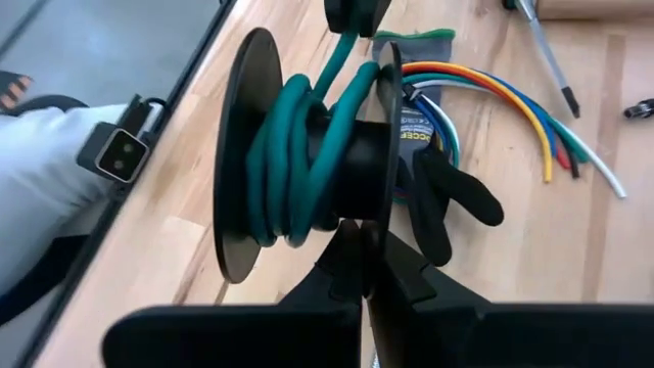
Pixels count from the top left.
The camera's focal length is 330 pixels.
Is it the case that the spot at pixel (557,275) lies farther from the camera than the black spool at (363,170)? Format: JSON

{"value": true}

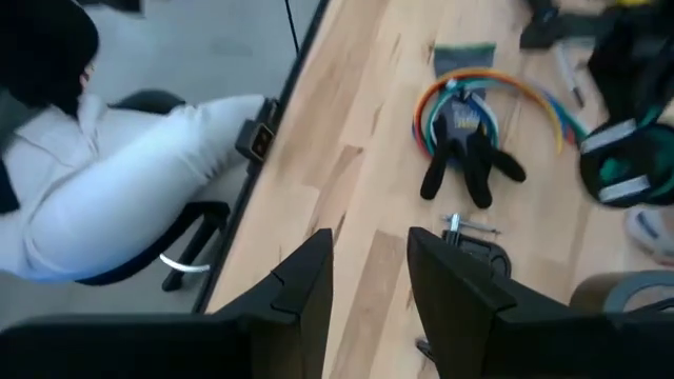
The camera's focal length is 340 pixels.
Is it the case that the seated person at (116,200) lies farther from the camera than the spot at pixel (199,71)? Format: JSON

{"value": false}

